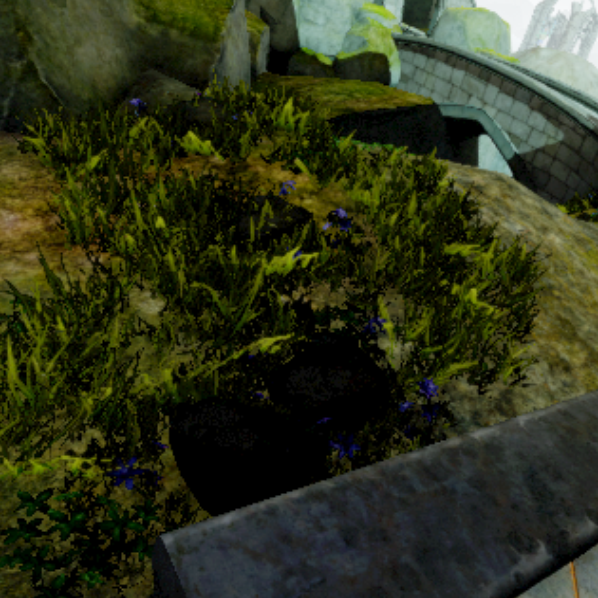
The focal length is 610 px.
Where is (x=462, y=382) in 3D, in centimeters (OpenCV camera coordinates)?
(105, 52, 376)

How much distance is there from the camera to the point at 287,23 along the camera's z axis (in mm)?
21431

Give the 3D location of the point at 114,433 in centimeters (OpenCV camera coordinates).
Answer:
(-75, 56, 283)

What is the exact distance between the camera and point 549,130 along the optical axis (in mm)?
16133

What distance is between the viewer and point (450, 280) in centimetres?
434

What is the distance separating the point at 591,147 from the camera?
15.1 metres

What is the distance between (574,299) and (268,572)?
13.1 feet

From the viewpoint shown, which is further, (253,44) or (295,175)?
(253,44)

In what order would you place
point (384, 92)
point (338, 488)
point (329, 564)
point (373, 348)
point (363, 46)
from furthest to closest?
point (363, 46) → point (384, 92) → point (373, 348) → point (338, 488) → point (329, 564)

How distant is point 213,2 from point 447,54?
13251 mm

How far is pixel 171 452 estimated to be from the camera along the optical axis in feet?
9.48

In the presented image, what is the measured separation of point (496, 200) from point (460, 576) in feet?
14.8

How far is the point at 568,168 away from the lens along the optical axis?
51.6 ft

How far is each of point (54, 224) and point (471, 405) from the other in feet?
9.87

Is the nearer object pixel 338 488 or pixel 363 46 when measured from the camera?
pixel 338 488

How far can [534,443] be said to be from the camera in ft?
9.91

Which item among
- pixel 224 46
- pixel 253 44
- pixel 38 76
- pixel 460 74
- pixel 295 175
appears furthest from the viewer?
pixel 460 74

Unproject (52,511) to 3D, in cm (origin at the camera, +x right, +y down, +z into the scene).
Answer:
(-84, 74, 240)

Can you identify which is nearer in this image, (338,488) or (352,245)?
(338,488)

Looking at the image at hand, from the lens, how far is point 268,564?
7.09 ft

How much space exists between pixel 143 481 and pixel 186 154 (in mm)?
3589

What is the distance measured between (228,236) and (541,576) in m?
2.72

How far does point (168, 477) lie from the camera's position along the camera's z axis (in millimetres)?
2765
